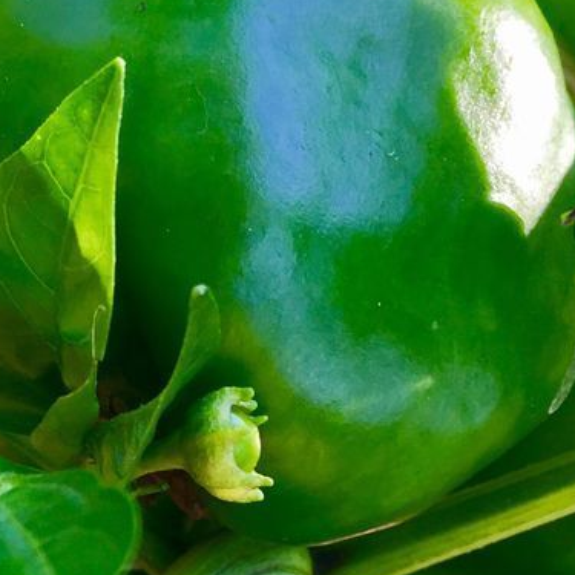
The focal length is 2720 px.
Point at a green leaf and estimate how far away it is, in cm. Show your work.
Location: (34, 275)
Edges: (3, 419), (109, 62)
Size in the image = √((109 − 3)² + (419 − 62)²) = 372 px
Actual size ≈ 3.4 cm
Depth = focal length × actual size ÷ size in the image = 2720 × 3.4 ÷ 372 = 24.9 cm
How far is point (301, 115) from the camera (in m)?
0.247
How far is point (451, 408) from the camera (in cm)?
25.7
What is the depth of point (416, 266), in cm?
25.1
